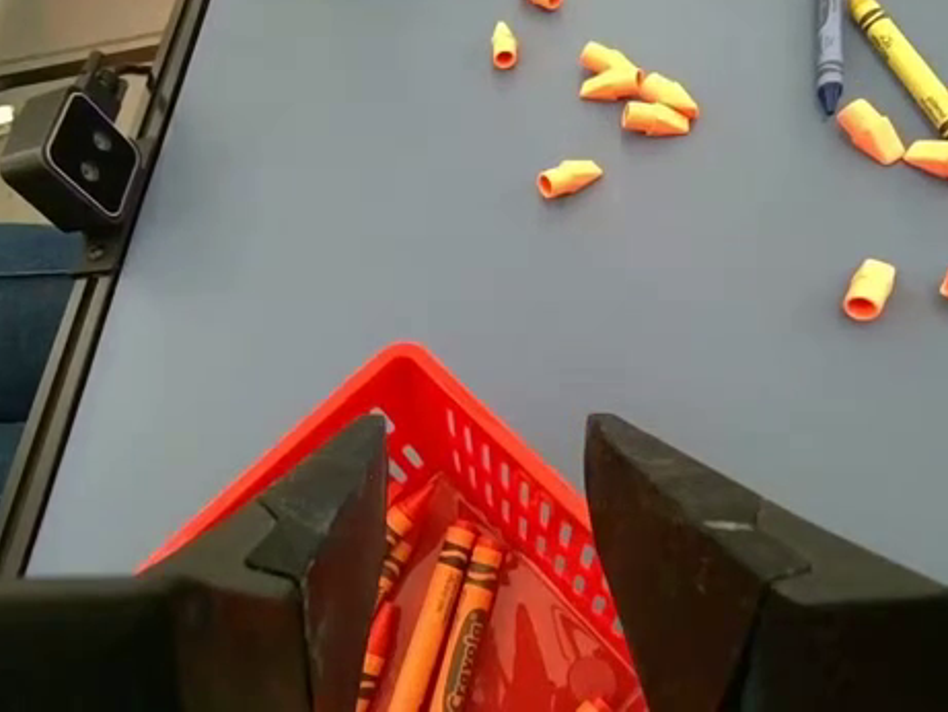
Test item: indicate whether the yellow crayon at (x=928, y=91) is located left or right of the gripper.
right
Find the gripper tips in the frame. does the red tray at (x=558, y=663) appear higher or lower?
lower
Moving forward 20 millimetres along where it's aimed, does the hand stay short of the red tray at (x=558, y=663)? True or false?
true
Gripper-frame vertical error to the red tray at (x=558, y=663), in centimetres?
9.2 centimetres down
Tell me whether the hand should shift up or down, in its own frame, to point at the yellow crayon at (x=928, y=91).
up
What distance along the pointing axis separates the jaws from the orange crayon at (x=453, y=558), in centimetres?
6.3 centimetres
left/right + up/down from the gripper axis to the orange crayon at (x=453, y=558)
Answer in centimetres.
0.3 centimetres to the left; 7.1 centimetres down
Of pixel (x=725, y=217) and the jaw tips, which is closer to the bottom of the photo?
the jaw tips
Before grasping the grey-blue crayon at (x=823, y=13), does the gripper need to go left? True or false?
false
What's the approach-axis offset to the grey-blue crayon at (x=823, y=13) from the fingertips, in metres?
0.202 metres
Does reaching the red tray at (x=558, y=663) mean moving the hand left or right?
right
